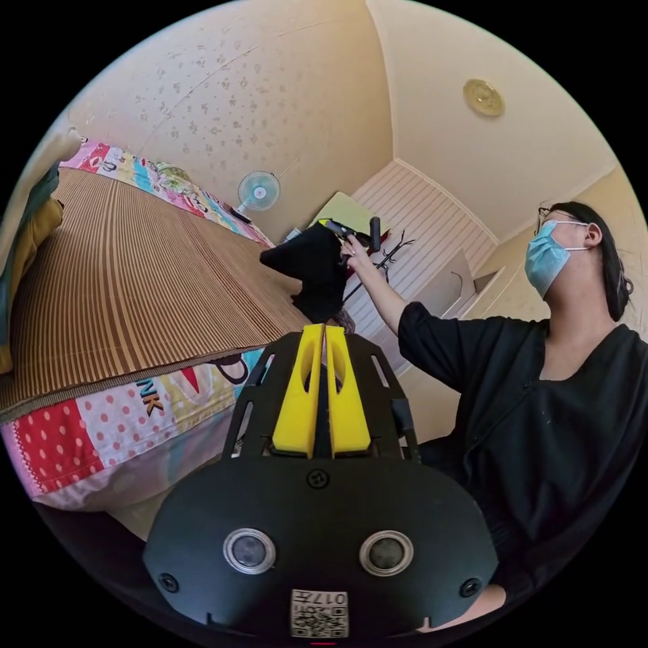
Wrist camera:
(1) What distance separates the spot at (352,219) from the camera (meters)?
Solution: 2.494 m.
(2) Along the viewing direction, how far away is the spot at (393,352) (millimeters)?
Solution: 2651 mm.
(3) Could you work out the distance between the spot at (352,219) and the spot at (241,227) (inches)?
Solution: 71.5 in.
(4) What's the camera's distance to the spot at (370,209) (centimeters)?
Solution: 281.9 cm.
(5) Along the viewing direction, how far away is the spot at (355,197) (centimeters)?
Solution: 287.6 cm.
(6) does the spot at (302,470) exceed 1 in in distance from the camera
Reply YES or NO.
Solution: YES.
